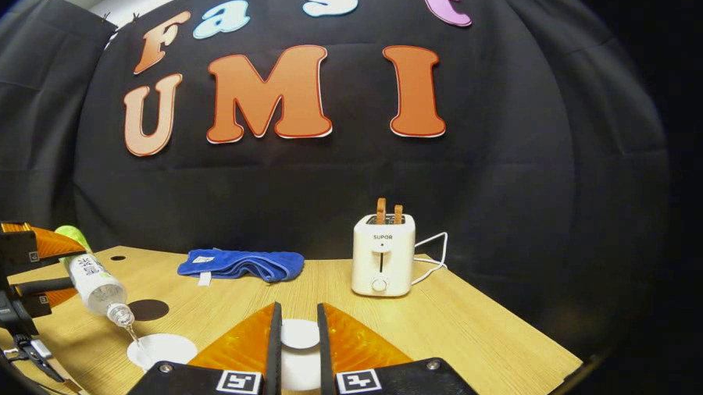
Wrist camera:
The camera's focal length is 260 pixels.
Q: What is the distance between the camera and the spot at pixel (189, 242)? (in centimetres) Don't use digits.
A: Sixty-six centimetres.
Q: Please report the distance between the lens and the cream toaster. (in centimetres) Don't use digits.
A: Forty-four centimetres.
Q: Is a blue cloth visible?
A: Yes.
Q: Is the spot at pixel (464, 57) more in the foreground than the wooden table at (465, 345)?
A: No.
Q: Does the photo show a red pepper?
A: No.
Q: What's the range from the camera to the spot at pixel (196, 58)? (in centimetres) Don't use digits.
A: Fifty-nine centimetres.
